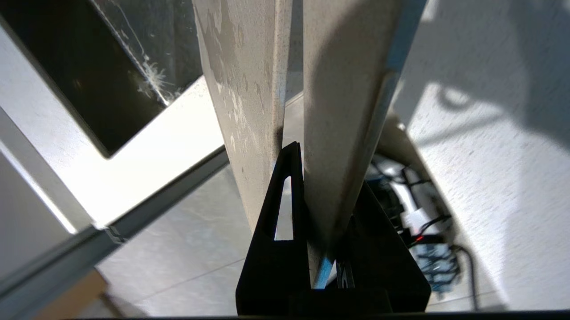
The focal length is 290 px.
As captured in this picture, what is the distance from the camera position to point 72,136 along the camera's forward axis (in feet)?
1.890

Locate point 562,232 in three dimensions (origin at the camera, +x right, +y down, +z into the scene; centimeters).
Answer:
(33.9, 8.8, 34.5)

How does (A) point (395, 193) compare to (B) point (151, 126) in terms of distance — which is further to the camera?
(A) point (395, 193)

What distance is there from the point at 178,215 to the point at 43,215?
1186mm

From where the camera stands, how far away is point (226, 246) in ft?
5.611

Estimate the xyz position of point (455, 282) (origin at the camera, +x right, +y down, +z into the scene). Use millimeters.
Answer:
(604, 434, 1001)

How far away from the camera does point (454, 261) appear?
989 millimetres

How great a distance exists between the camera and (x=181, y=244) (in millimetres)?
1846

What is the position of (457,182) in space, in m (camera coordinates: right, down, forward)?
(0.225, 0.029, 0.370)

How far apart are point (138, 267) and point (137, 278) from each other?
126mm

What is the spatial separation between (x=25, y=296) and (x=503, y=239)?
0.820 meters

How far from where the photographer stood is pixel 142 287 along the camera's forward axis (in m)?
2.163

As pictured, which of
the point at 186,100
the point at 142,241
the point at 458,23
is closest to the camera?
the point at 458,23

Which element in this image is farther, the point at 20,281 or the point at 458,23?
the point at 20,281

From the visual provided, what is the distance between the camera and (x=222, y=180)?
1557 millimetres

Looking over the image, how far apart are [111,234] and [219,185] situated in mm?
868

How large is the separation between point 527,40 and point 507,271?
0.968 feet

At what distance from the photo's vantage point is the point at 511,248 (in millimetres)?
372

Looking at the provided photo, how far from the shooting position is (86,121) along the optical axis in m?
0.571

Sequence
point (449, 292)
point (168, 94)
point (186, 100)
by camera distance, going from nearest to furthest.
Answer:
point (186, 100) < point (168, 94) < point (449, 292)

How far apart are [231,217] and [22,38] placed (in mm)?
1216

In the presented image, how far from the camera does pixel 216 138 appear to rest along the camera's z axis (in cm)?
45.3

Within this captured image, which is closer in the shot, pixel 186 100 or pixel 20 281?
pixel 186 100
